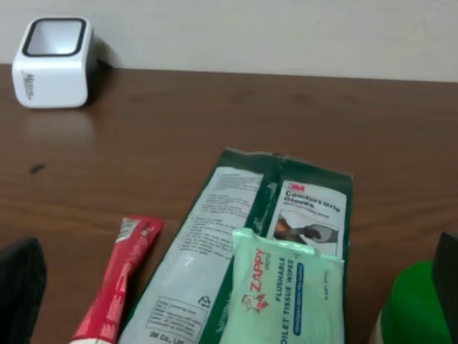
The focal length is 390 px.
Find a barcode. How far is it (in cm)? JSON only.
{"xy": [129, 223], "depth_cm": 32.1}
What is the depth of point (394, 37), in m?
0.576
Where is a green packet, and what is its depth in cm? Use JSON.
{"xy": [287, 310], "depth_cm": 22.4}
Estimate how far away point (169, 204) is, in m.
0.351
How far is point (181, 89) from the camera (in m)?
0.549
